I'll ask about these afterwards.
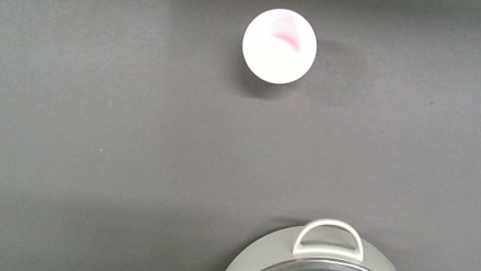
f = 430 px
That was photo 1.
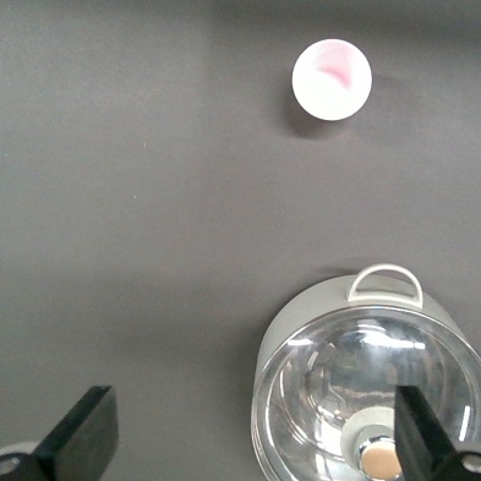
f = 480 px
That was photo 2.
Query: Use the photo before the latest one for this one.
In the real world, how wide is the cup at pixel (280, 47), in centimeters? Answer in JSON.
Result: {"estimate_cm": 8.0}
